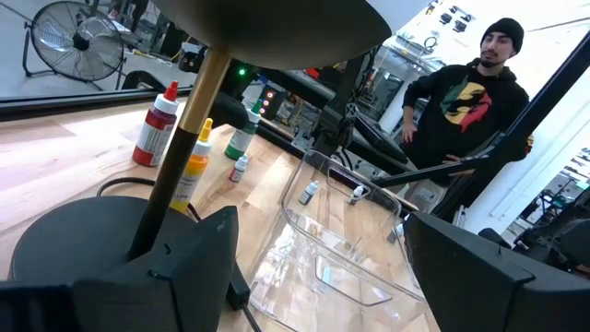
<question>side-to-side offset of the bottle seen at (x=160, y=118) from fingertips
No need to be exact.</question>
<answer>left: 19 cm</answer>
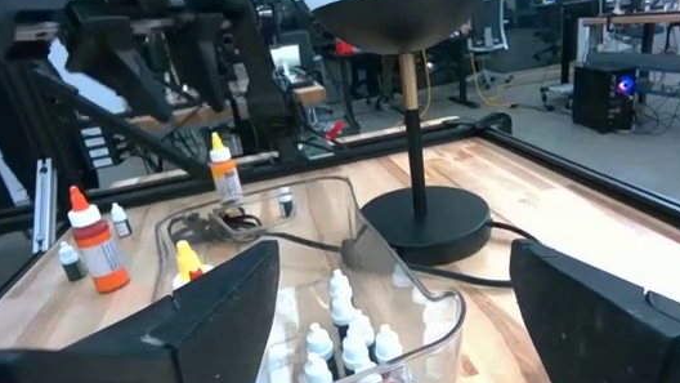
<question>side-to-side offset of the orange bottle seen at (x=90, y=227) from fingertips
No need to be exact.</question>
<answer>left: 30 cm</answer>
